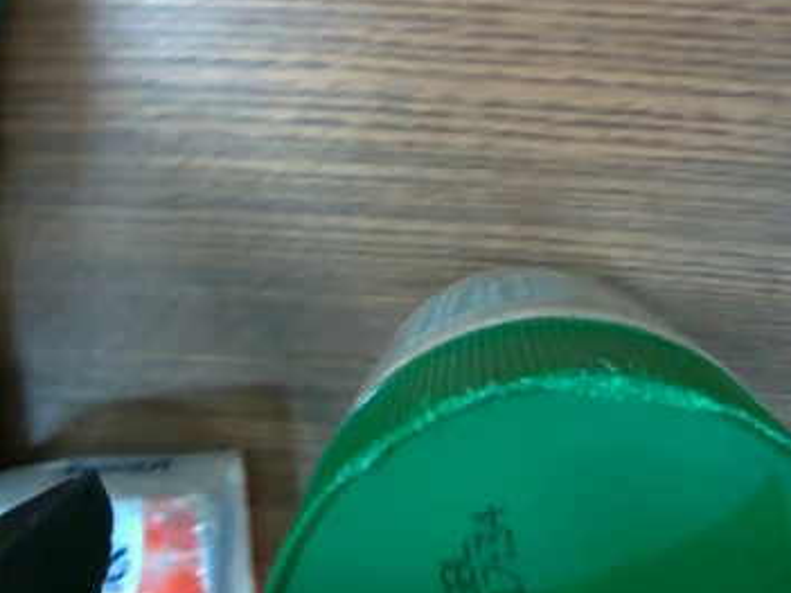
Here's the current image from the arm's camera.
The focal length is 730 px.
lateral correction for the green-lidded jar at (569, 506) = right
